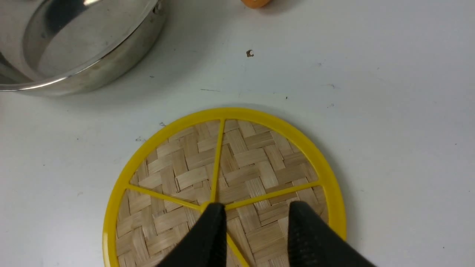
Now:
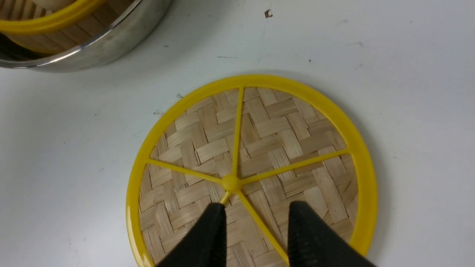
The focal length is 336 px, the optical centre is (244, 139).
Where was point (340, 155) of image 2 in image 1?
[312, 187]
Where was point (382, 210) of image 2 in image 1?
[350, 240]
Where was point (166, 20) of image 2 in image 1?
[153, 53]
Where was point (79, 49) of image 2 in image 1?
[65, 76]
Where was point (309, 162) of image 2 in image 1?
[284, 192]
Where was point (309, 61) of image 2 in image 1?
[286, 97]
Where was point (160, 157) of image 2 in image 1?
[140, 183]
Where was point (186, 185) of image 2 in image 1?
[164, 211]
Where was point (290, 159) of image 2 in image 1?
[266, 189]
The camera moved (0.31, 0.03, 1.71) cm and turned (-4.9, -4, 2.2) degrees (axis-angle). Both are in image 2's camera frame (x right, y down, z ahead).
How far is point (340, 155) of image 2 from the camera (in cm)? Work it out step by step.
Match in image 1: (312, 187)
Lens distortion: small
Without the rotation = (312, 187) rotated by (4.9, 4, -2.2) degrees = (337, 155)
Disparity in x = 337 - 340 = -3 px, too small to triangulate
Depth by eye: about 27.6 cm
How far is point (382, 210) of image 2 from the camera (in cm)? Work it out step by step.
Match in image 1: (350, 240)
Lens distortion: small
Without the rotation = (350, 240) rotated by (4.9, 4, -2.2) degrees = (377, 207)
Disparity in x = 377 - 382 = -5 px, too small to triangulate
Depth by eye: about 26.8 cm
